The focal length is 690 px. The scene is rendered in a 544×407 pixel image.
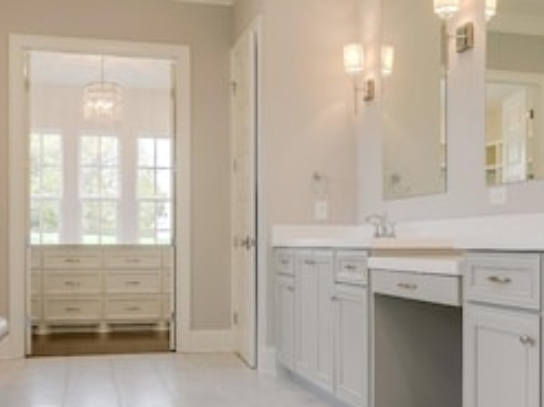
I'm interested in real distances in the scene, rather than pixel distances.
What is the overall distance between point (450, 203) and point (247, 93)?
1918mm

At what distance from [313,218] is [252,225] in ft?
1.45

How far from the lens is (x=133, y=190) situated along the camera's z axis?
24.5ft

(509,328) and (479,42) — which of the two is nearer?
(509,328)

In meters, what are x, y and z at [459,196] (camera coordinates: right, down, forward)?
(0.91, -0.02, 3.41)

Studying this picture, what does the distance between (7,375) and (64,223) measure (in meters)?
3.11

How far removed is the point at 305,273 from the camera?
12.6 feet

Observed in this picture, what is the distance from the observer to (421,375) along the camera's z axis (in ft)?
9.81

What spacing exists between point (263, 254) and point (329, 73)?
1251mm

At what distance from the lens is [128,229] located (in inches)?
292

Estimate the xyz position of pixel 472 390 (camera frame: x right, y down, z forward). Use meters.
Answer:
(0.63, 0.59, 2.12)

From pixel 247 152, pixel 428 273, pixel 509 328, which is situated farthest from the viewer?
pixel 247 152

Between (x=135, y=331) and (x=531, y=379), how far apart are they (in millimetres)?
5519

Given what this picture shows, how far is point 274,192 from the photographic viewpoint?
14.5 feet

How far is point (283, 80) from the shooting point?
4.48 meters

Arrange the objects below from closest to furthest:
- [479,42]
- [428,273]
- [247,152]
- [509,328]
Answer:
[509,328]
[428,273]
[479,42]
[247,152]

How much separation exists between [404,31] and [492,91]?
97cm

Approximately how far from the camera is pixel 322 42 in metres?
4.60

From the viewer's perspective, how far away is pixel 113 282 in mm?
6986

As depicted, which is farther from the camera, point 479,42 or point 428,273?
point 479,42

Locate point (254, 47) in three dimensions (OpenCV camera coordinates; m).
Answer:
(-0.12, -1.02, 4.72)

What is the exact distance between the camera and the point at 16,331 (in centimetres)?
486

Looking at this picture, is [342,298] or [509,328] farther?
[342,298]
